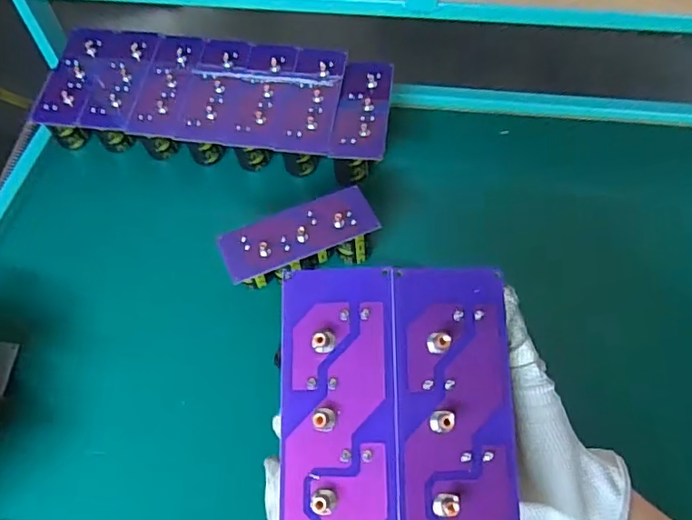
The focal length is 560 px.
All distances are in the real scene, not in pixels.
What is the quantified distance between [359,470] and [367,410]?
0.086 feet

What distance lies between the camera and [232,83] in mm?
610

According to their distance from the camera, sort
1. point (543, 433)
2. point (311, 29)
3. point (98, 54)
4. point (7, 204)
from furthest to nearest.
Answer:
point (311, 29), point (98, 54), point (7, 204), point (543, 433)

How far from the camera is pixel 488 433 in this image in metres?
0.26

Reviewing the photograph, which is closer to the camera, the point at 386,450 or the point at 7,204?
the point at 386,450

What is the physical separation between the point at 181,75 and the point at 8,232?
0.796 ft

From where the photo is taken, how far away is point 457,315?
268 millimetres

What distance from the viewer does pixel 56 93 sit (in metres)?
0.62

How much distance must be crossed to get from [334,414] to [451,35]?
1.52 metres

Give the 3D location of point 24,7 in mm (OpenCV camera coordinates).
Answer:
(-376, -294, 658)

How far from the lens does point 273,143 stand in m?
0.57

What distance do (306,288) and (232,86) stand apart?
1.321 feet

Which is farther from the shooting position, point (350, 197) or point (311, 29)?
point (311, 29)

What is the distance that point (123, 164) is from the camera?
635 mm

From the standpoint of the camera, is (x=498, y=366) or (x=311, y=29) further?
(x=311, y=29)

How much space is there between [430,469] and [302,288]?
0.10m

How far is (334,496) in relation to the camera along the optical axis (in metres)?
0.25

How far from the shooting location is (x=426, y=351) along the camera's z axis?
0.26 metres

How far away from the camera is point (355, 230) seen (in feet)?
1.66

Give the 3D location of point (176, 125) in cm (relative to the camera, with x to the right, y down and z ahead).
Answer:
(-17.8, -14.1, 59.3)

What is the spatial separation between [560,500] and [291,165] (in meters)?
0.42

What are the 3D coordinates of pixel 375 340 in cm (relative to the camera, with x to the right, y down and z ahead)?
(1.4, 3.8, 26.5)

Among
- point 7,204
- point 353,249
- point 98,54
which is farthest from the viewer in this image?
point 98,54
